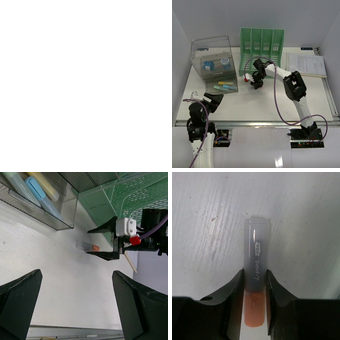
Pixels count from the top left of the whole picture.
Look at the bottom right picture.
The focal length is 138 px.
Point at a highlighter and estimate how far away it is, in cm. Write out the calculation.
Location: (256, 252)
Opposite edges: (257, 218), (257, 326)
Span in pixels = 326 - 218 = 108 px
True span: about 11.6 cm
Distance = focal length * true span / span in pixels = 138 * 11.6 / 108 = 14.8 cm
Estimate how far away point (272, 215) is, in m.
0.135
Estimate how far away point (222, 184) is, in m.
0.127
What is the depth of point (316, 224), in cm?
13.6
